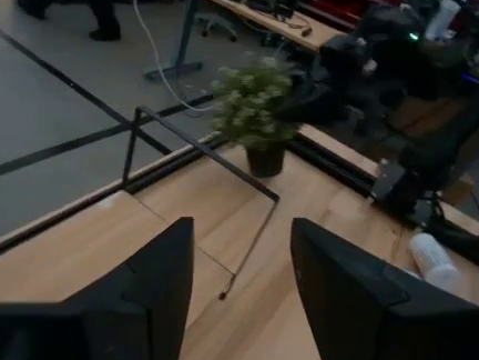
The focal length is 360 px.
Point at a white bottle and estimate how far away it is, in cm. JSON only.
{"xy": [438, 270], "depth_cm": 57.7}
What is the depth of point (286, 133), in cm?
62.9
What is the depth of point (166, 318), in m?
0.069
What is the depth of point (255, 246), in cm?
55.8
